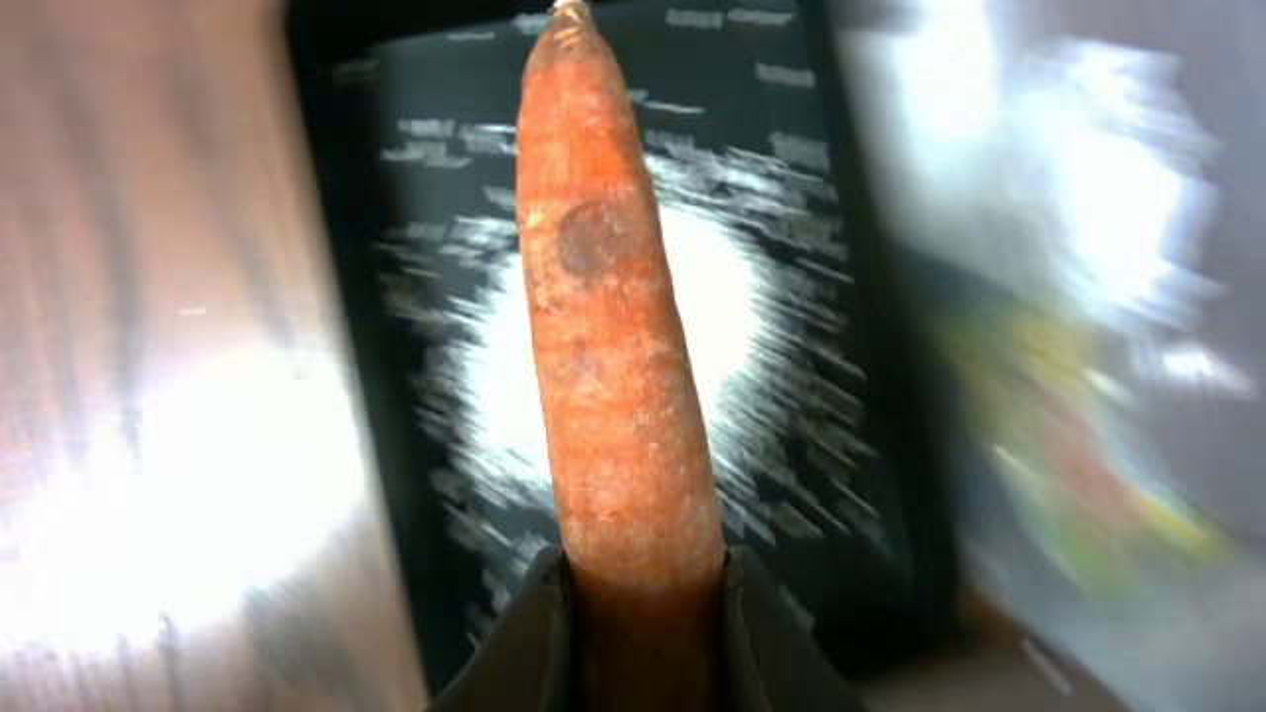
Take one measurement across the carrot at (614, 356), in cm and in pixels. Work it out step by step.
Real size ≈ 2.2 cm
Edge pixels: (537, 369), (685, 346)
Size in pixels = √((685 - 537)² + (369 - 346)²) = 150 px
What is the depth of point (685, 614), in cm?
8.1
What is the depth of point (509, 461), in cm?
24.3
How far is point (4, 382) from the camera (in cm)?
22.8
